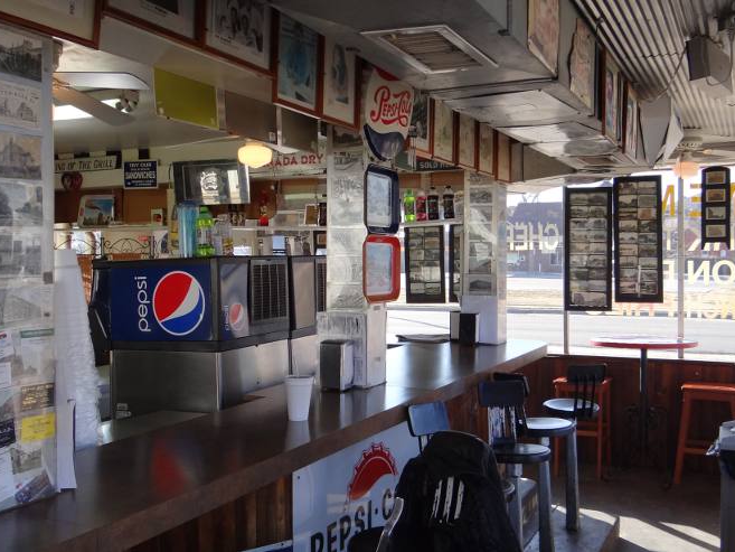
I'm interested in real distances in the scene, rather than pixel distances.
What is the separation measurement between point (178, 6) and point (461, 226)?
5.12 meters

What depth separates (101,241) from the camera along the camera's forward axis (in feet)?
30.2

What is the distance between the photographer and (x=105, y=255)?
900 cm

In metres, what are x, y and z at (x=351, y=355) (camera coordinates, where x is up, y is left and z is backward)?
(-0.39, 0.08, -3.82)

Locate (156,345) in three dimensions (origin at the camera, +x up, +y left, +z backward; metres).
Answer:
(-0.32, 0.97, -3.60)

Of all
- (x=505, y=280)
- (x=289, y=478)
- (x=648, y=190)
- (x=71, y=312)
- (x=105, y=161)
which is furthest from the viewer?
(x=105, y=161)

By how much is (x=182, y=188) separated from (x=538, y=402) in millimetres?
4015

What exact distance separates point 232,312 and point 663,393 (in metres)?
4.80

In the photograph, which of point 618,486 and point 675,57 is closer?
point 675,57

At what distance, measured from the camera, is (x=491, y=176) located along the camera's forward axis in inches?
234

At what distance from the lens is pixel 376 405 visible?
3.39 m

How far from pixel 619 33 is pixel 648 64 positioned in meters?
0.79

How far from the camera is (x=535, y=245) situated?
31.1ft

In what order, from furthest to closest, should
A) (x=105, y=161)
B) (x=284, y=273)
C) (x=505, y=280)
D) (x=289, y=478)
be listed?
(x=105, y=161) > (x=505, y=280) > (x=284, y=273) > (x=289, y=478)

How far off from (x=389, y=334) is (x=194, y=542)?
29.4 feet

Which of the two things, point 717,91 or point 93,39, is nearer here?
point 93,39

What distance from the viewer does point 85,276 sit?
9005mm

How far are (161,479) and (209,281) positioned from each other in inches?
52.7

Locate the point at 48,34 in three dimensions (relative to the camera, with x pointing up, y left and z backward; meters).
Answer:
(0.62, 0.81, -2.02)

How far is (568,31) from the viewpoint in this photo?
3650 mm

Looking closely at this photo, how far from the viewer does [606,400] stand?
6.91 m

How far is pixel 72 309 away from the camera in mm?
2402

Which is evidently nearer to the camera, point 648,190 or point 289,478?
point 289,478
